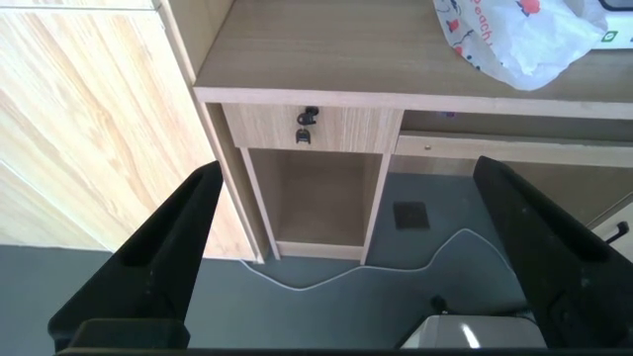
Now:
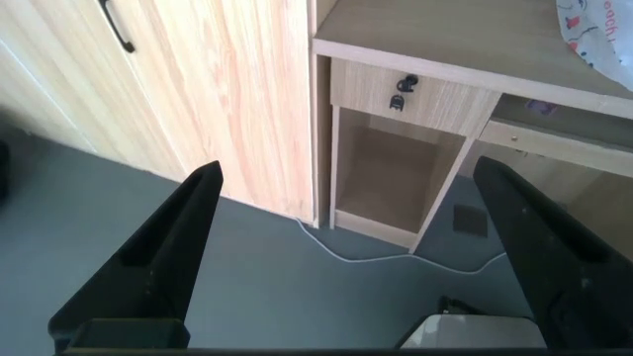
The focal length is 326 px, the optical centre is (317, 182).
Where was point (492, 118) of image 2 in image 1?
[401, 132]
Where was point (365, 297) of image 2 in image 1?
[326, 323]
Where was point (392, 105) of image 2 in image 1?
[298, 139]
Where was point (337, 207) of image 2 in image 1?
[277, 238]
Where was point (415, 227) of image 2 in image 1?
[361, 240]
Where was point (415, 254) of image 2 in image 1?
[367, 264]
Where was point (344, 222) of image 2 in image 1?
[289, 250]
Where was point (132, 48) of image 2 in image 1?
out of view
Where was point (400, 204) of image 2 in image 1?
[339, 219]
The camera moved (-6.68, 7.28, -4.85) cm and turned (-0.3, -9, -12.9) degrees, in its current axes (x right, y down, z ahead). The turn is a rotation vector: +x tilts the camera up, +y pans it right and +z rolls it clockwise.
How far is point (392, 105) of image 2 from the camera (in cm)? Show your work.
In image 1: (298, 139)
Lens distortion: small
Corrected for the turn = (298, 139) rotated by (0.3, 9, 12.9) degrees = (359, 140)
Parallax in y = 140 - 105 = 35 px
Pixels from centre = 140 - 182 = -42 px
Depth = (focal length * move down - pixels from centre * move ahead) / parallax = (326 * 7.28 - (-42) * (-4.85)) / 35 = (2373.28 - 203.7) / 35 = 2169.58 / 35 = 62.0 cm
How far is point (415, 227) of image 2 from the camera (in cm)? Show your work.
In image 1: (361, 240)
Lens distortion: small
Corrected for the turn = (361, 240) rotated by (0.3, 9, 12.9) degrees = (400, 254)
Parallax in y = 254 - 227 = 27 px
Pixels from centre = 254 - 182 = 72 px
Depth = (focal length * move down - pixels from centre * move ahead) / parallax = (326 * 7.28 - 72 * (-4.85)) / 27 = (2373.28 - (-349.2)) / 27 = 2722.48 / 27 = 100.8 cm
